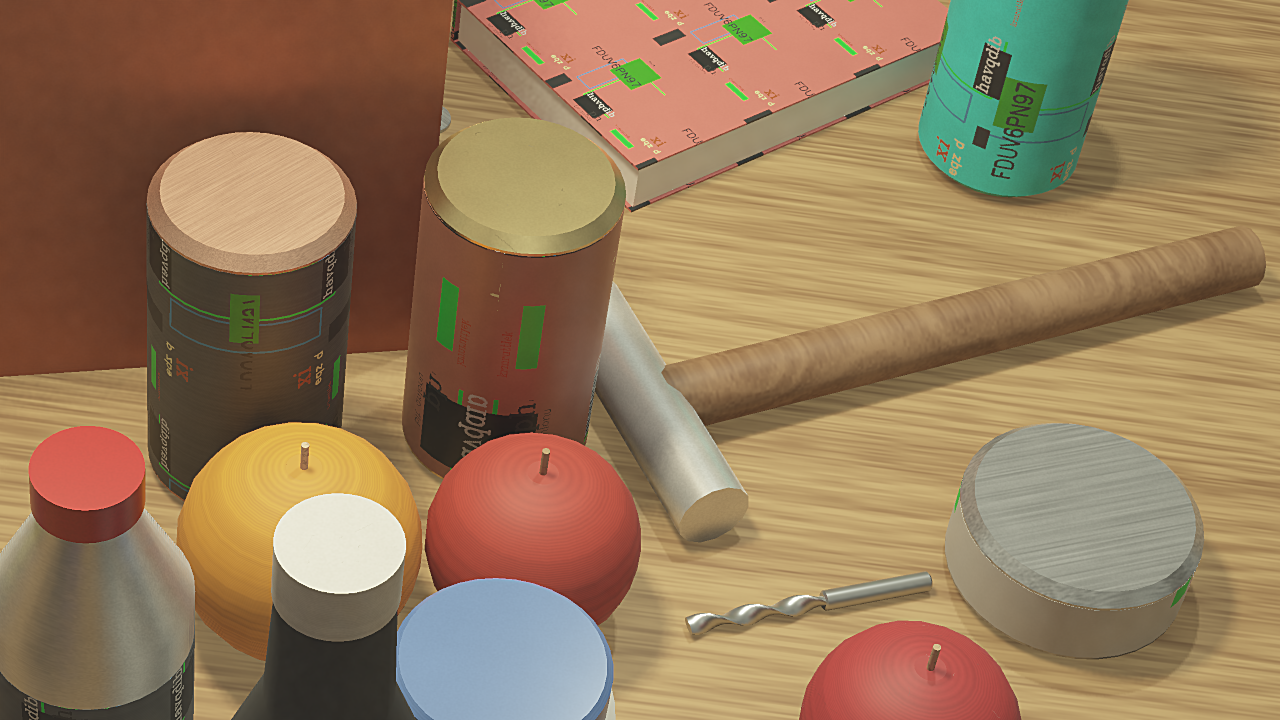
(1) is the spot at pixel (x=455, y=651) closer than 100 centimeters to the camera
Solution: yes
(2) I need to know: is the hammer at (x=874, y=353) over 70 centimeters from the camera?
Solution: yes
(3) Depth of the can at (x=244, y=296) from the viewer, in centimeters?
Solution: 84.0
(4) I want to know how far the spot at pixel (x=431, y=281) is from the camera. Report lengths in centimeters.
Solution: 88.3
